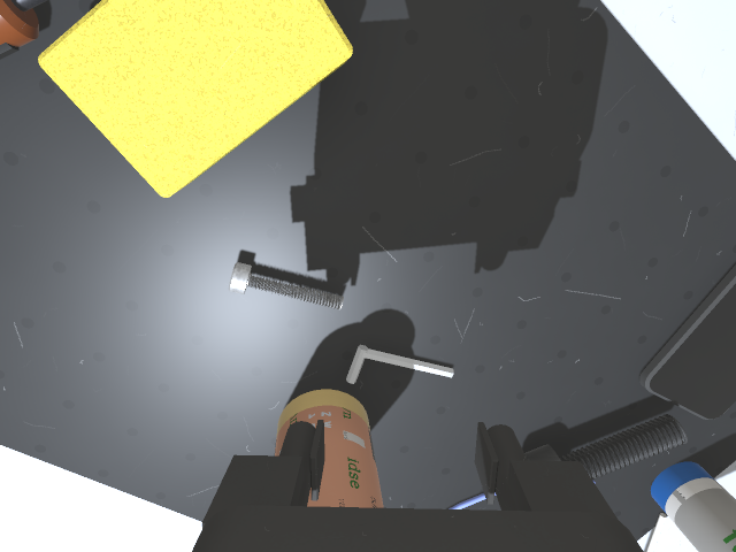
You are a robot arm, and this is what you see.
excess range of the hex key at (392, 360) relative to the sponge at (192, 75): 9.7 centimeters.
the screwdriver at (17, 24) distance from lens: 15.9 centimeters.
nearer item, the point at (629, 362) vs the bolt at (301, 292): The bolt at (301, 292).
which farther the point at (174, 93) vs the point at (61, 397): The point at (61, 397).
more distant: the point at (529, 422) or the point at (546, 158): The point at (529, 422).
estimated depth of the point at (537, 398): 28.2 centimeters.
